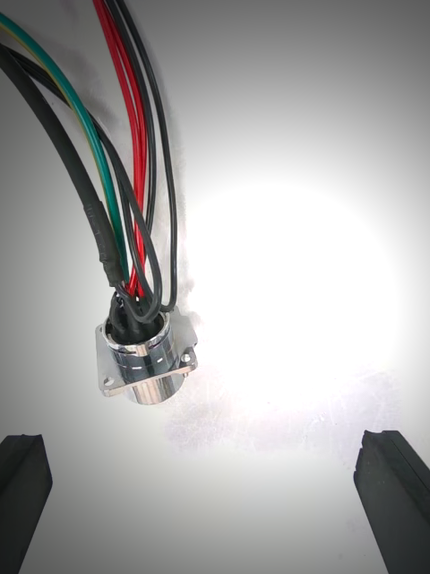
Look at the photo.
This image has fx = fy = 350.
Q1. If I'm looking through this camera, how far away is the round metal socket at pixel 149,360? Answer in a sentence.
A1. Its depth is about 10.7 centimetres.

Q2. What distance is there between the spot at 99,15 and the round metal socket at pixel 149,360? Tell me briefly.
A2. Looks like 9.8 centimetres.

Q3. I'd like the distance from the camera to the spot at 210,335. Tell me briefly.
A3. Maybe 13.9 centimetres.

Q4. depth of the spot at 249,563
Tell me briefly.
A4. Around 17.9 centimetres.

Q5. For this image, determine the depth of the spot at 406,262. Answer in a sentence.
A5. I'd estimate 14.0 centimetres.

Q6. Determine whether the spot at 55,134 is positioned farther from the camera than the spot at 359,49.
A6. Nope

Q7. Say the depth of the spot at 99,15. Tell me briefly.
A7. Roughly 9.5 centimetres.

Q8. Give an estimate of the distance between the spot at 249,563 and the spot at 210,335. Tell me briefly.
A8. Estimated: 13.1 centimetres.

